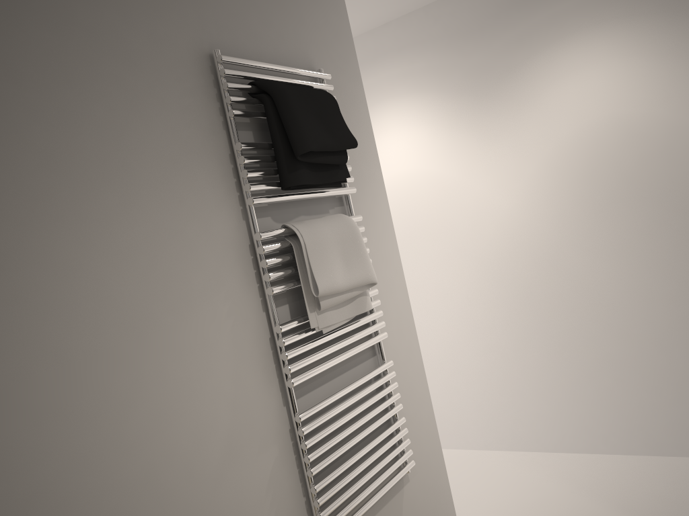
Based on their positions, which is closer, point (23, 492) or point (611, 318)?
point (23, 492)

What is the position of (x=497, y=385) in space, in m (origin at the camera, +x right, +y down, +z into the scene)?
(0.86, 0.83, 3.34)

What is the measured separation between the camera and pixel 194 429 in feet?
4.15

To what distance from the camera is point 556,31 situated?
2.94 metres

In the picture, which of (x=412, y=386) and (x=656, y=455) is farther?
(x=656, y=455)

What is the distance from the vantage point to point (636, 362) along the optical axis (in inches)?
115

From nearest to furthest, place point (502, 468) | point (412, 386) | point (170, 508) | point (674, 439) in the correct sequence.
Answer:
1. point (170, 508)
2. point (412, 386)
3. point (674, 439)
4. point (502, 468)

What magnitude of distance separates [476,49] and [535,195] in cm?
84

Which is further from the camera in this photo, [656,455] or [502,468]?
[502,468]

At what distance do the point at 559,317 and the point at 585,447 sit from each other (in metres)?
0.70

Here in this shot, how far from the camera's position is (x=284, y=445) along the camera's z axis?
1.47 m

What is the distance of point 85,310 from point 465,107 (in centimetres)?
256

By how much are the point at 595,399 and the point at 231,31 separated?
2.57m

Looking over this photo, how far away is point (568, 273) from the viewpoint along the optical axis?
3051mm

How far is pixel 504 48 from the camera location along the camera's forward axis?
3086 mm

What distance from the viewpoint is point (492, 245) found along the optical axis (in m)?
3.26

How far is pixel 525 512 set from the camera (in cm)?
267

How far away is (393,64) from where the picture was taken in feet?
11.3

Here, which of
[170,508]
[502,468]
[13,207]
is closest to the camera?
[13,207]

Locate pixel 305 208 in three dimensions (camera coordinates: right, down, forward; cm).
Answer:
(-11, -9, 170)

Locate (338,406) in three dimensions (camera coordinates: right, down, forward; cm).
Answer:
(-2, 45, 161)

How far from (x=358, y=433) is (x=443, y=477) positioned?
580 millimetres

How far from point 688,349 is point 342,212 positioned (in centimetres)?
196
